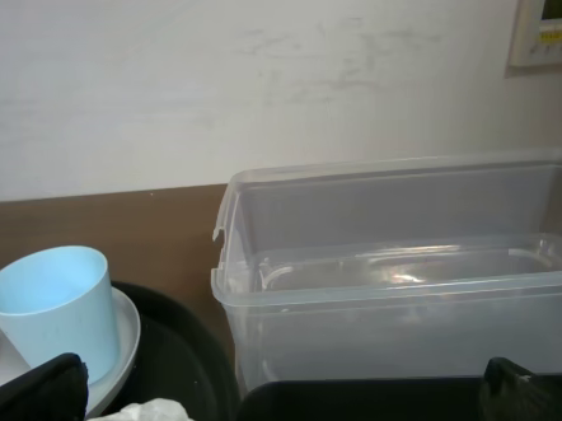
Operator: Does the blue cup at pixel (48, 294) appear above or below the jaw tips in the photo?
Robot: above
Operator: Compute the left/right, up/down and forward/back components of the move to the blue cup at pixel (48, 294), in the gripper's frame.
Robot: left 17.1 cm / down 10.0 cm / forward 17.9 cm
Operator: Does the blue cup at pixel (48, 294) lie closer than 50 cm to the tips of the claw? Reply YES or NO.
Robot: YES
